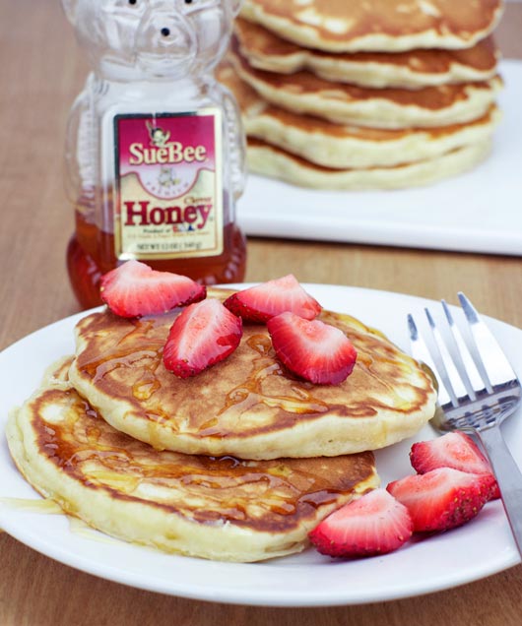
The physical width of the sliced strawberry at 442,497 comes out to 1.8 cm.
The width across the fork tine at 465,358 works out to 0.4 cm.
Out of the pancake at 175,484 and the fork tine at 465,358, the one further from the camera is the fork tine.
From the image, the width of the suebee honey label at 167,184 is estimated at 3.9 cm.
